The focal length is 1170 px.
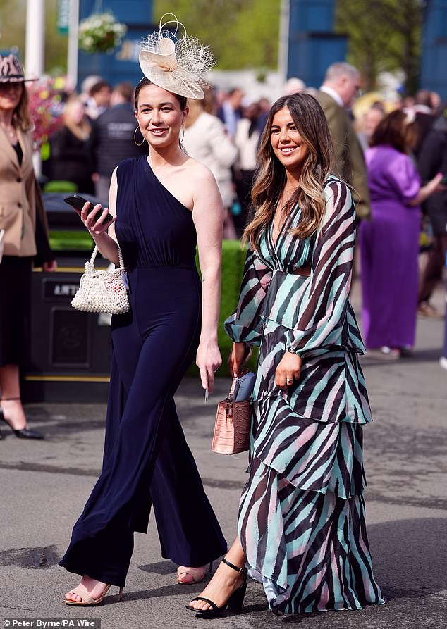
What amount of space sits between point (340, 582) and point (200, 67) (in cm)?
197

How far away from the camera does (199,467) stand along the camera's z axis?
6.37 m

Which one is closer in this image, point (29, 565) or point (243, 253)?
point (29, 565)

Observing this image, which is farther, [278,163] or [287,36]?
[287,36]

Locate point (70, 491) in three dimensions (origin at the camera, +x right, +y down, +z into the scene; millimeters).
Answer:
(-761, 879, 5801)

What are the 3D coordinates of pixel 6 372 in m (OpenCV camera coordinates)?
(-1.28, 0.34, 6.89)

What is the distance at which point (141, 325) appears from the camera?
4305mm

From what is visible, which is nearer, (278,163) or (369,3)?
(278,163)

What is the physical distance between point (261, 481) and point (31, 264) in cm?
316

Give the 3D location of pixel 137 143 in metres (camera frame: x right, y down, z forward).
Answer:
(-0.36, -0.71, 4.83)

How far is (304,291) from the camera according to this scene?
4.15 metres

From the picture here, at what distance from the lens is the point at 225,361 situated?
29.6 ft

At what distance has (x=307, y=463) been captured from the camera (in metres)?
4.12

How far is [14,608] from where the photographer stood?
4203mm

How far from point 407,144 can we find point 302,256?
6.06 metres

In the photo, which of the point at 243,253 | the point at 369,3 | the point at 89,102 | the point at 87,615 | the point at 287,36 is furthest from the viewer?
the point at 369,3

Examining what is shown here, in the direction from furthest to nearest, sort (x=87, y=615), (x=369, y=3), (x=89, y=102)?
(x=369, y=3) → (x=89, y=102) → (x=87, y=615)

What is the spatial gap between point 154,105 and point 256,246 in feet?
2.07

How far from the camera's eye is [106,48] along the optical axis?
63.5 feet

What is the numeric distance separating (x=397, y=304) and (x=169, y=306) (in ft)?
19.8

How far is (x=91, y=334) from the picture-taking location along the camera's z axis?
775cm

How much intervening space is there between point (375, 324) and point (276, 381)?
19.8 feet

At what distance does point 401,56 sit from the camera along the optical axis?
160ft
